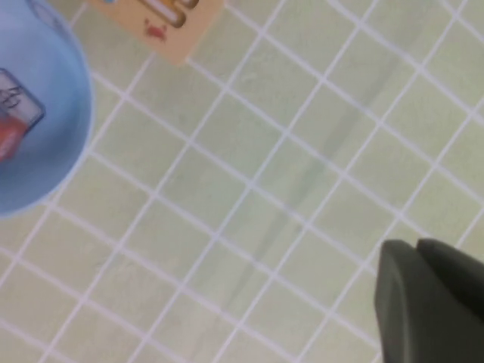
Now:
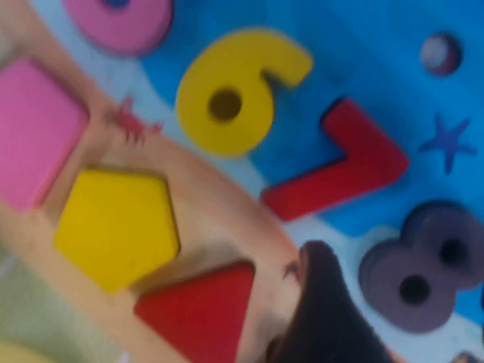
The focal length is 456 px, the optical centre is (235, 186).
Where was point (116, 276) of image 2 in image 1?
out of view
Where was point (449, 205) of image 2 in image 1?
out of view
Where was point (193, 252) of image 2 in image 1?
out of view
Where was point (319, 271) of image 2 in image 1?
on the gripper
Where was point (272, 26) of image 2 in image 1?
out of view
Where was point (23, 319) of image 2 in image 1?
out of view
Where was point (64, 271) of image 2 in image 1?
out of view
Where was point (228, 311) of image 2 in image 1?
out of view
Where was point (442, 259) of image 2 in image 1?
out of view
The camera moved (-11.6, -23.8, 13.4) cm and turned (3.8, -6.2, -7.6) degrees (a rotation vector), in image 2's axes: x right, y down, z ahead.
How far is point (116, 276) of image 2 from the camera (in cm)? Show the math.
Same point in image 1: out of view, so can't triangulate
Depth by eye ≈ 14.1 cm
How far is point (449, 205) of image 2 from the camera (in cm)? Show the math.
Same point in image 1: out of view, so can't triangulate
Depth by eye ≈ 13.8 cm
